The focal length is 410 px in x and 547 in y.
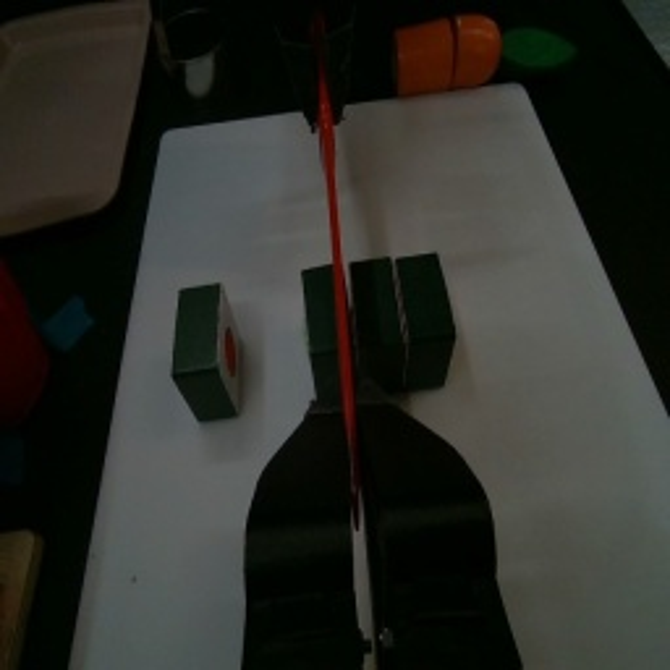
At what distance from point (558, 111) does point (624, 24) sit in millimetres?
112

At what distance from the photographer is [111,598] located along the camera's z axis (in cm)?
16.8

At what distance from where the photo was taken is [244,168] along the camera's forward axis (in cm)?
28.0

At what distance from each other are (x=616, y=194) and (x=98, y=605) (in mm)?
325

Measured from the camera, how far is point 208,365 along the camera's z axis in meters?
0.17

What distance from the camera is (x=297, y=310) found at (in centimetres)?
22.6

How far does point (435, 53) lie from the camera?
289 millimetres

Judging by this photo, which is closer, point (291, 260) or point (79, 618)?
point (79, 618)

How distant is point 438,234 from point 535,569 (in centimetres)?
14.4

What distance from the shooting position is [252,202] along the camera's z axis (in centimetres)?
26.6

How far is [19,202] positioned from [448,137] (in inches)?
11.84

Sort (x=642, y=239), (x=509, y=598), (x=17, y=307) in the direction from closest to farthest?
(x=509, y=598) → (x=17, y=307) → (x=642, y=239)

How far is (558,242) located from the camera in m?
0.24

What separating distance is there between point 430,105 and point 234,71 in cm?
16.0

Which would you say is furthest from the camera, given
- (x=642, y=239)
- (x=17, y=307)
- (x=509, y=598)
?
(x=642, y=239)

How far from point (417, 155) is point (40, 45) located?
0.36m

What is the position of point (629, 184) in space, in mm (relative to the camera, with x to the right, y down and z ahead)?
(186, -72, 253)

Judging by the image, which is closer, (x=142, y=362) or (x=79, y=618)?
(x=79, y=618)

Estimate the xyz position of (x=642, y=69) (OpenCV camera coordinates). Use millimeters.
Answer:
(232, -152, 304)

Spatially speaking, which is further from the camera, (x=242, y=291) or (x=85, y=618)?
(x=242, y=291)

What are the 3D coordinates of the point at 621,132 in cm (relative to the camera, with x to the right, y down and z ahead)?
(19.6, -10.5, 27.5)

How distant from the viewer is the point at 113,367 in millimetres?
218

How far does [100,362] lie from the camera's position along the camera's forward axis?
0.722 feet
